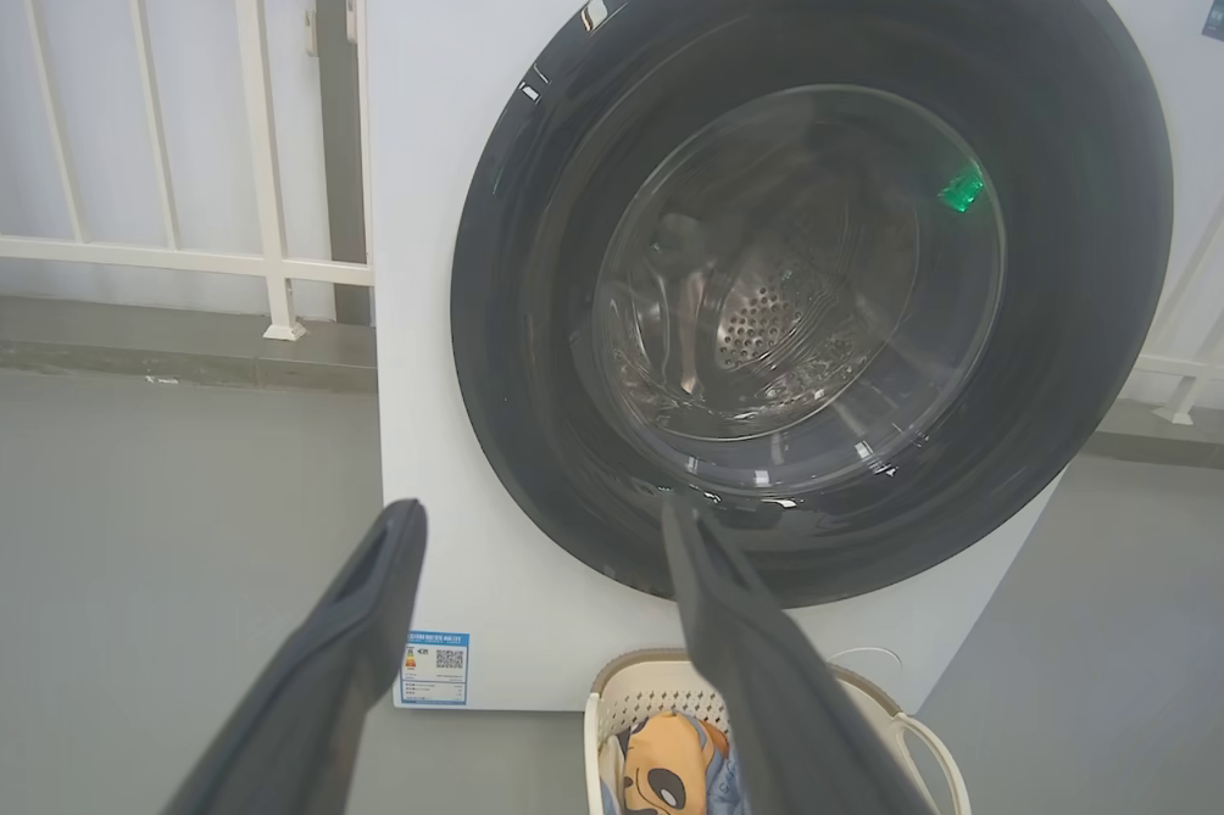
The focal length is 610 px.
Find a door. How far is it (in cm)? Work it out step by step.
Location: (1074, 222)
Edge pixels: (451, 293), (1158, 293)
Size in the image = 1158 - 451 = 707 px
Actual size ≈ 46.3 cm
Depth = focal length · actual size / size in the image = 610 · 46.3 / 707 = 39.9 cm
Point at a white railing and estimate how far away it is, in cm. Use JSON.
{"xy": [62, 249], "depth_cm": 111.5}
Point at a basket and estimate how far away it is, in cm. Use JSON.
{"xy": [635, 698], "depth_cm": 56.2}
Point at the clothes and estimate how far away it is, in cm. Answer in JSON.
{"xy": [665, 771], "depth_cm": 51.6}
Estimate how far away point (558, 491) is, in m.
0.461
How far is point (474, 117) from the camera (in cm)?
35.5
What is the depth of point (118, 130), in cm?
103.8
